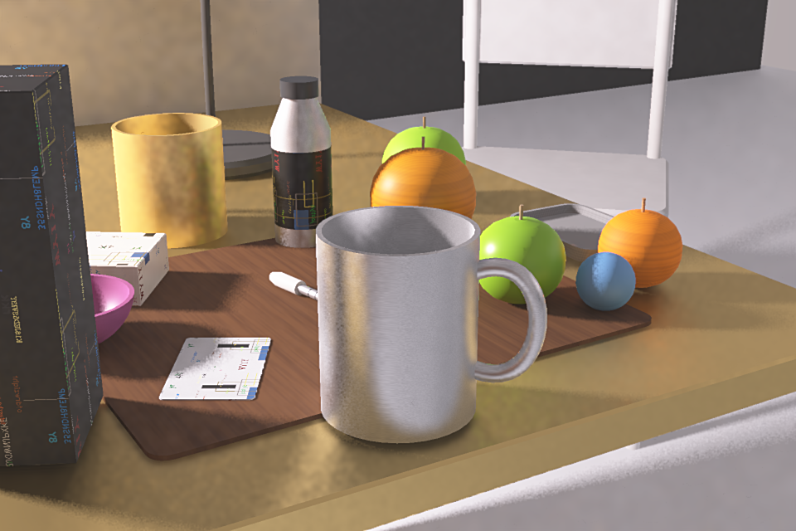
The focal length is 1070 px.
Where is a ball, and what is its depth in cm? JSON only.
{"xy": [605, 281], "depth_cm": 70.3}
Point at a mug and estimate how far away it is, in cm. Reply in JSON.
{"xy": [409, 321], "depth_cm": 53.3}
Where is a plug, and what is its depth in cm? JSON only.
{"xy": [293, 284], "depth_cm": 75.1}
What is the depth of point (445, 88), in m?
4.865
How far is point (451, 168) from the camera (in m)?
0.818
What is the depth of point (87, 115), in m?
1.292
